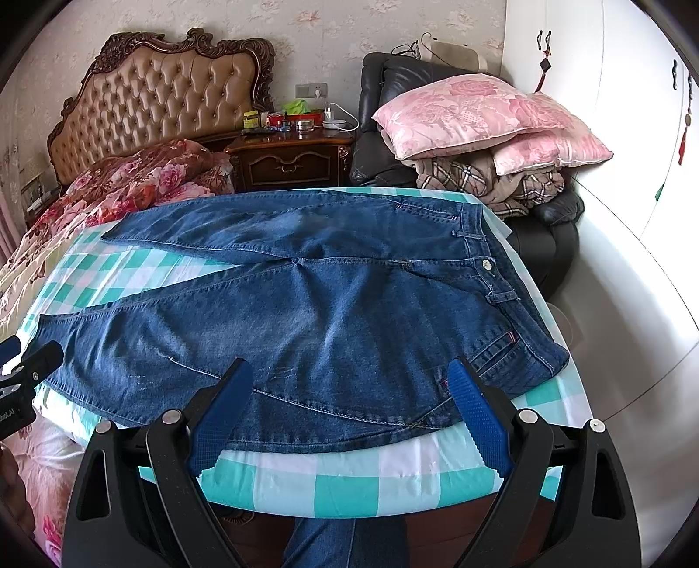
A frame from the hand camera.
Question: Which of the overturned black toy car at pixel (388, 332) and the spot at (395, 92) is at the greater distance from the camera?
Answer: I can't tell, because I don't see any overturned black toy car.

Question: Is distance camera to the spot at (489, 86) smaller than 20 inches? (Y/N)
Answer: N.

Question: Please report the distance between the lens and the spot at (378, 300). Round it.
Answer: 13 inches.

